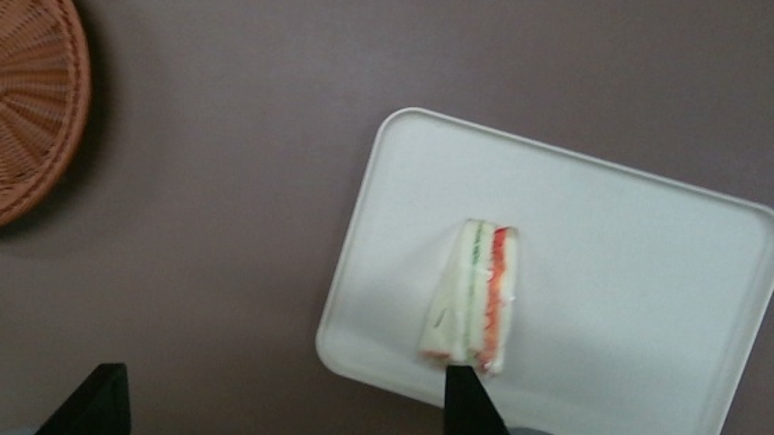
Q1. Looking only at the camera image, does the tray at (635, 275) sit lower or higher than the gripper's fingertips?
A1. Higher

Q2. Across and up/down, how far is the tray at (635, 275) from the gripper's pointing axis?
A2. 29.4 cm right / 7.3 cm down

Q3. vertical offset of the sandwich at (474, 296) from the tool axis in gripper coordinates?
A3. 7.8 cm down

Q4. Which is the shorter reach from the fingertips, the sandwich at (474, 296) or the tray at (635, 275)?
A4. The sandwich

